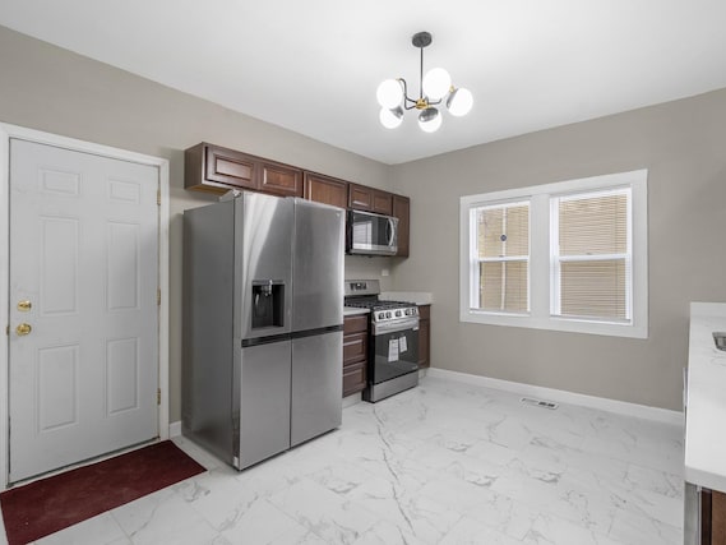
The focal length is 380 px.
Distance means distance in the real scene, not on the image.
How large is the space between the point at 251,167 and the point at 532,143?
277cm

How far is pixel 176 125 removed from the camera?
3.02 metres

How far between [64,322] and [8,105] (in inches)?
52.8

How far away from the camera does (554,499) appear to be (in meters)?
2.15

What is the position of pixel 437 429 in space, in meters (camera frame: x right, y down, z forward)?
(0.60, 1.27, 3.10)

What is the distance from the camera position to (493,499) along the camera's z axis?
2.15 meters

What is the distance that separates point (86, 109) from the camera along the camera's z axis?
258 centimetres

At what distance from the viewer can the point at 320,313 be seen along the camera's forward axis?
2965 millimetres

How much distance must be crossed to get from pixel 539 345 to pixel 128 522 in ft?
11.7

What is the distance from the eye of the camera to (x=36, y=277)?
2.39 m

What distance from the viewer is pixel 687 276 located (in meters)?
3.09

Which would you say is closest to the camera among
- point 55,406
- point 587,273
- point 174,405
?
point 55,406

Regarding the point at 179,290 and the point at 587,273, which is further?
the point at 587,273

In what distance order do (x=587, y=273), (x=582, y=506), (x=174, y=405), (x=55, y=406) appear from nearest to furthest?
(x=582, y=506), (x=55, y=406), (x=174, y=405), (x=587, y=273)

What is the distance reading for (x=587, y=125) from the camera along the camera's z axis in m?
3.58

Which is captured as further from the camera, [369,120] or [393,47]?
[369,120]

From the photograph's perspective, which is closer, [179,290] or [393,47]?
[393,47]

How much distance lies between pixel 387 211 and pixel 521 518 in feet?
10.7

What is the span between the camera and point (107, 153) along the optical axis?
265cm

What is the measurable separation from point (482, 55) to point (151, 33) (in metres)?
2.09

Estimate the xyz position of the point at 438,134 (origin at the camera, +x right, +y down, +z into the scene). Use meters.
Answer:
(0.78, -1.43, 4.00)

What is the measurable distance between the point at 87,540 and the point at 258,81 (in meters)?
2.97

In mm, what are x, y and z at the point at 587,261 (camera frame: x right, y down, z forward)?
(2138, -110, 3647)
